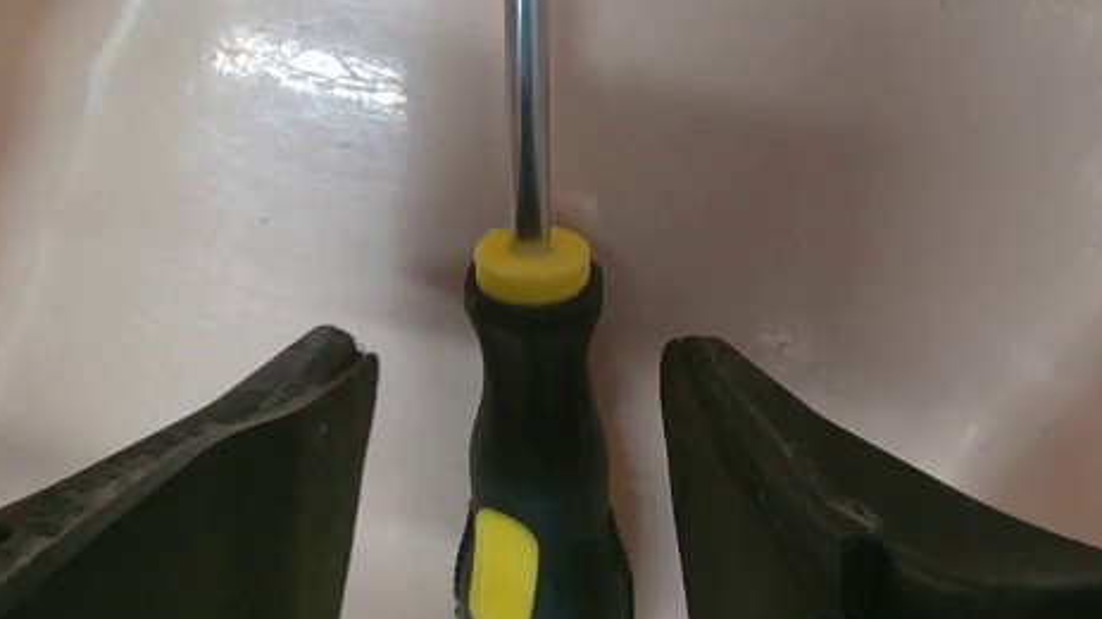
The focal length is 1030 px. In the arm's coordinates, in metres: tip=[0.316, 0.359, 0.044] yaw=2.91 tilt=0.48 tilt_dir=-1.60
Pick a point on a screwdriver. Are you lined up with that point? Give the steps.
Screwdriver: at (543, 572)
Going straight down, the gripper lands at: (515, 350)
Error right in the image: about 0.006 m
Error up in the image: about -0.035 m
Image right, in the arm's axes = (cos(yaw), sin(yaw)) = (cos(2.91), sin(2.91)) = (-0.973, 0.230)
Image up, in the arm's axes = (-sin(yaw), cos(yaw)) = (-0.230, -0.973)
Move = error right * image right + error up * image up = 0.006 * (-0.973, 0.230) + (-0.035) * (-0.230, -0.973) = (0.002, 0.035) m
New position = tip + move = (0.316, 0.359) + (0.002, 0.035) = (0.318, 0.394) m
Length of the move = sqrt(0.002^2 + 0.035^2) = 0.035 m
Lined up (within 0.02 m)? 0.035 >= 0.02, so no
